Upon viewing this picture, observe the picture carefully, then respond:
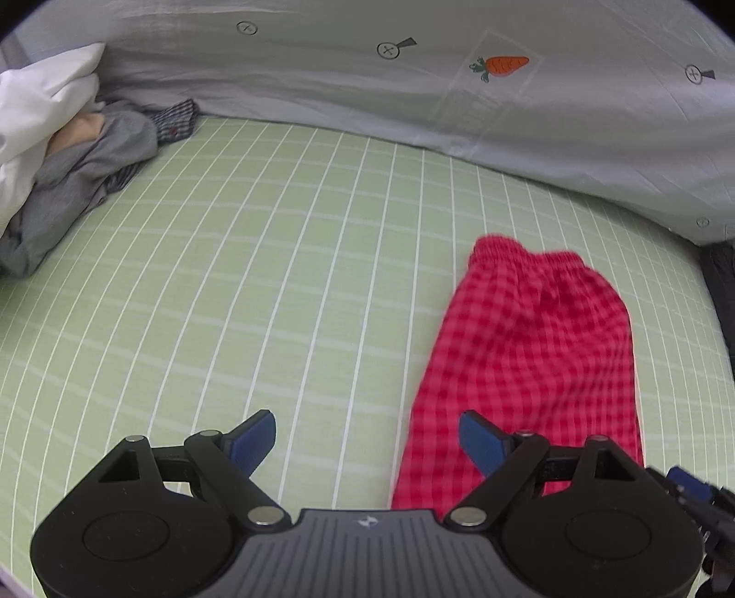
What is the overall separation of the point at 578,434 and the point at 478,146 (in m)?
0.37

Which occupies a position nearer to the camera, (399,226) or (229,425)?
(229,425)

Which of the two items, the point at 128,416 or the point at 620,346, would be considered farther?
the point at 620,346

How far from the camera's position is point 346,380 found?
25.9 cm

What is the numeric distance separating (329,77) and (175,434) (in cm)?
44.9

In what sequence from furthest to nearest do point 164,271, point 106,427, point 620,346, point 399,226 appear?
point 399,226 → point 164,271 → point 620,346 → point 106,427

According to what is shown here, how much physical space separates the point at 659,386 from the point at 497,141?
369 millimetres

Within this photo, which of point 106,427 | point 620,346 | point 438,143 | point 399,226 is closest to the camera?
point 106,427

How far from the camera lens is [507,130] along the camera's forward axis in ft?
1.18

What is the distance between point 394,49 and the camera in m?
0.31

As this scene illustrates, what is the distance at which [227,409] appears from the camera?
23.9cm

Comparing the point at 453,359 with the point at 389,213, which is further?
the point at 389,213

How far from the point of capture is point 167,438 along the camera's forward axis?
0.727 ft

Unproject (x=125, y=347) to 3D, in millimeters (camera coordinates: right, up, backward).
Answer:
(-214, -13, -249)

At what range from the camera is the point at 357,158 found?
389mm

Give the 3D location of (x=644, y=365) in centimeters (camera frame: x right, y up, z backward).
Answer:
(31.6, -3.7, -29.5)

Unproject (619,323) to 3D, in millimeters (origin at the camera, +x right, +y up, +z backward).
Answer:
(241, 9, -262)

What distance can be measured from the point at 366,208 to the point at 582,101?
0.31 meters

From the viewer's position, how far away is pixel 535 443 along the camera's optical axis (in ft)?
0.29

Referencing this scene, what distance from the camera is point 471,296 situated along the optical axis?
0.26 metres

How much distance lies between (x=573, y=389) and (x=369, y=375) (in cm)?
17.0

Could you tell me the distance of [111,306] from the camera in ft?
0.87

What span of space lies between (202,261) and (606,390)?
1.297ft
